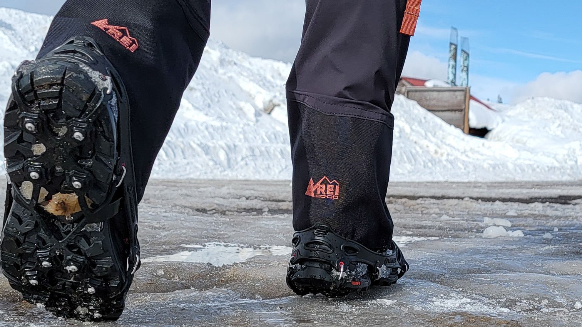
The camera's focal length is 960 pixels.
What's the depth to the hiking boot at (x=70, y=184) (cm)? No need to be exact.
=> around 100 cm
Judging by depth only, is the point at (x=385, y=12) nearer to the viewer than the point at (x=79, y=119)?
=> nope
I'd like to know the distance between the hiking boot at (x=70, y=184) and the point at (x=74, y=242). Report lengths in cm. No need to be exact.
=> around 6 cm
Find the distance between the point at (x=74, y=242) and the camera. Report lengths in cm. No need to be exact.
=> around 101 cm
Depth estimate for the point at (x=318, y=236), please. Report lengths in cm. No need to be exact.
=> around 121 cm
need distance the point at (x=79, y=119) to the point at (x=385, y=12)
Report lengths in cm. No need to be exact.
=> around 45 cm
